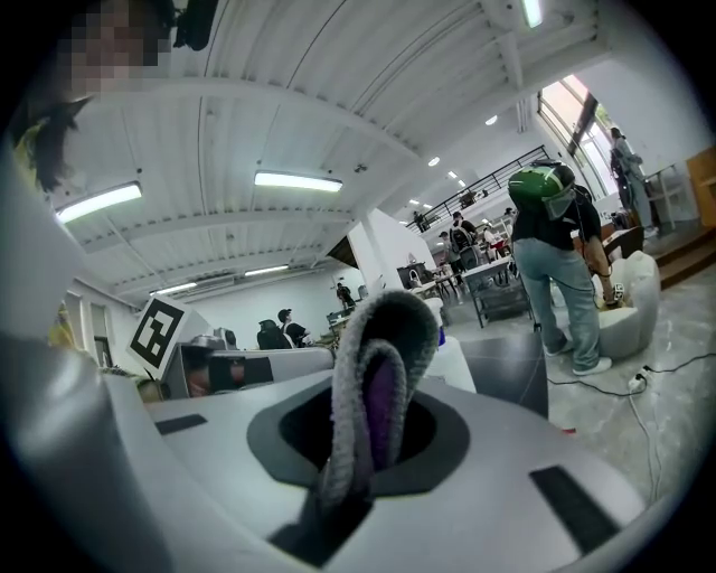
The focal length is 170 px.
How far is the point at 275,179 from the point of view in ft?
5.464

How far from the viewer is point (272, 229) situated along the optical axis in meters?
3.197

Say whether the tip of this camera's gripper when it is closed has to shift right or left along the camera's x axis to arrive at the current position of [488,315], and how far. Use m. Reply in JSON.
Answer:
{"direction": "right", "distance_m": 1.977}

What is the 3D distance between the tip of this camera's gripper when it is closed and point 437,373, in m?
0.100

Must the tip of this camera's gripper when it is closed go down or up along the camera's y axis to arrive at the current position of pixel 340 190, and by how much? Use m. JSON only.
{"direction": "up", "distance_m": 1.849}

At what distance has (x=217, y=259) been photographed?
10.462ft

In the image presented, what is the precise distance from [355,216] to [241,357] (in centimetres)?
395.2

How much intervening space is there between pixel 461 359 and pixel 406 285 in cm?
334.3

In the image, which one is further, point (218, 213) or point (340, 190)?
point (340, 190)

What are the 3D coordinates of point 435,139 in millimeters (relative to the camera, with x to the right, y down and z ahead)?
(1152, -2346, 2033)

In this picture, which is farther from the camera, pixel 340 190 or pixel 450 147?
pixel 340 190

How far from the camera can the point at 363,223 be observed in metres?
3.562

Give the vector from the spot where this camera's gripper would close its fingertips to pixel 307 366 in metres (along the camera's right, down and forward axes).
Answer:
(-0.040, 0.014, 0.025)

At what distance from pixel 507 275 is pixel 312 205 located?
11.843ft

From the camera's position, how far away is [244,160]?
4.834ft

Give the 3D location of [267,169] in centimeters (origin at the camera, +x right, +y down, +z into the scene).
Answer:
(-123.9, -154.7, 177.3)

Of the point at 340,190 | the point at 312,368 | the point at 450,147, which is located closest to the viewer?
the point at 312,368

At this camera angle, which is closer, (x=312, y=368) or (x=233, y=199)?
(x=312, y=368)

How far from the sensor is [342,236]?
14.178 feet

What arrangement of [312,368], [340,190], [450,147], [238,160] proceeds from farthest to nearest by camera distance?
[340,190], [450,147], [238,160], [312,368]

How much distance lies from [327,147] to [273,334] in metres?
2.747

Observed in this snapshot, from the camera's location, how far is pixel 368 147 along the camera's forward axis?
2025mm

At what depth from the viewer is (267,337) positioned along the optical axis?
235.2cm

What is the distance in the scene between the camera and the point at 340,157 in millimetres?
2068

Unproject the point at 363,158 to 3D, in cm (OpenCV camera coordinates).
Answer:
(0.4, -197.5, 220.8)

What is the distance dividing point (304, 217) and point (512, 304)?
3.746 metres

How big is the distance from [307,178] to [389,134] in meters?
1.308
